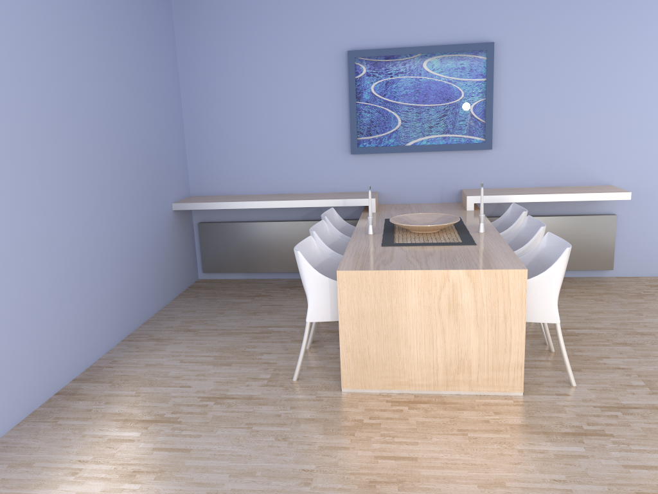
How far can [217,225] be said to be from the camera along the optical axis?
18.1 ft

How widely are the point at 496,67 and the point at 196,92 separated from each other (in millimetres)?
2724

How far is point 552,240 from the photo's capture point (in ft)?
11.3

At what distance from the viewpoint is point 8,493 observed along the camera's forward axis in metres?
2.48

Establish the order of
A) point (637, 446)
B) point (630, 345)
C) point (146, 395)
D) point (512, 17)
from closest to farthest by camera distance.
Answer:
point (637, 446) → point (146, 395) → point (630, 345) → point (512, 17)

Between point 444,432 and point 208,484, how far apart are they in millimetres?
1147

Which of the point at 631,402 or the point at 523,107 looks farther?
the point at 523,107

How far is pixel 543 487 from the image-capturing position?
2362 mm

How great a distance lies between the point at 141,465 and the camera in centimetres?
264

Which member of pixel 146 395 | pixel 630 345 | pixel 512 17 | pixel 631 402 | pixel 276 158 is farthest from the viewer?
pixel 276 158

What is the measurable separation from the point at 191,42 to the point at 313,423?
3798 millimetres

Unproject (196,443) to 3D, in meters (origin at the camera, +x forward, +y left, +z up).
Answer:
(2.80, 0.65, -0.96)

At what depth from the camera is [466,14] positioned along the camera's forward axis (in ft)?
16.0

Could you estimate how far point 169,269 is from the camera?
5057 millimetres

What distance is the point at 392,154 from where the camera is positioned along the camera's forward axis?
5.22 metres

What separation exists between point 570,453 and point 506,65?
136 inches

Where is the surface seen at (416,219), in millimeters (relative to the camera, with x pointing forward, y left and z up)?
(4227, -646, 207)

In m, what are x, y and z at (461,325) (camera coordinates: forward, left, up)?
(3.08, -0.71, -0.43)

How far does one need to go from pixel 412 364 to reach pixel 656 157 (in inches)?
129

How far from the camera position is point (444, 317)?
308 cm

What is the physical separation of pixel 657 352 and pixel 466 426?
158cm

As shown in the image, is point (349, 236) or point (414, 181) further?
point (414, 181)

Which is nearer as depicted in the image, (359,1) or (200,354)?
(200,354)
